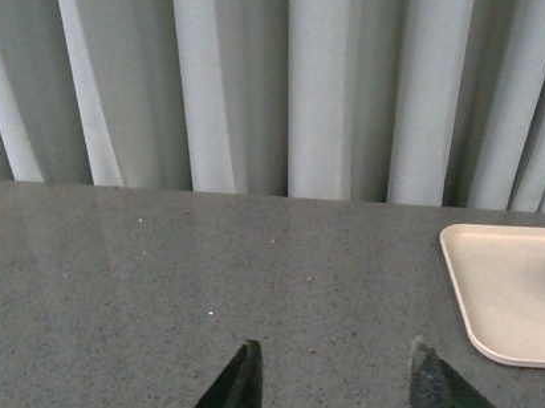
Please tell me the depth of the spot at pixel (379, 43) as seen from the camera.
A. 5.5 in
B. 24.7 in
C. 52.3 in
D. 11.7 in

B. 24.7 in

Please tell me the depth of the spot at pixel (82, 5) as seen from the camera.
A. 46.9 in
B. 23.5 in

B. 23.5 in

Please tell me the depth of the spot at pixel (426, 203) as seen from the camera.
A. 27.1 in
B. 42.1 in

A. 27.1 in

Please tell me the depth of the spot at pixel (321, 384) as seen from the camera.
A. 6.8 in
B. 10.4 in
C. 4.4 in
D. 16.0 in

D. 16.0 in

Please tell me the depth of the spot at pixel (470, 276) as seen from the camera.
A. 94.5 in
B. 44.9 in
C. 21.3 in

C. 21.3 in

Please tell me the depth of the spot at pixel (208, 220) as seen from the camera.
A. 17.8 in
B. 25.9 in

B. 25.9 in

